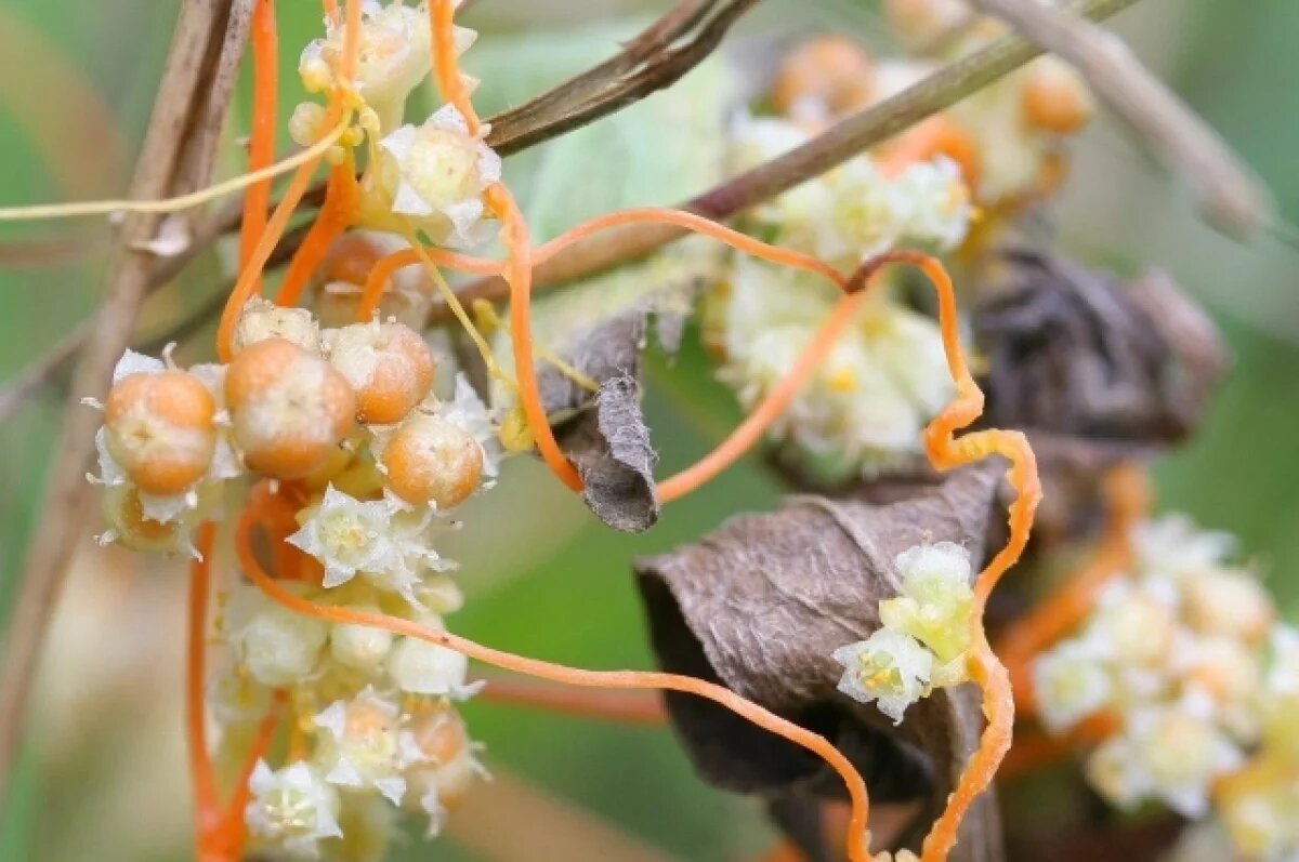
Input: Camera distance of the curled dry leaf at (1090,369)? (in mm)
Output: 103 millimeters
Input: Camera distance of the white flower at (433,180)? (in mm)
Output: 76 millimeters
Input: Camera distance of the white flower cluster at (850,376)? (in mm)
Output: 91 millimeters
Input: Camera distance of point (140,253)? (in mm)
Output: 83 millimeters
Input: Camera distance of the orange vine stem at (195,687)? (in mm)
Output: 82 millimeters
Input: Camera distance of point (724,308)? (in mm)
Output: 93 millimeters
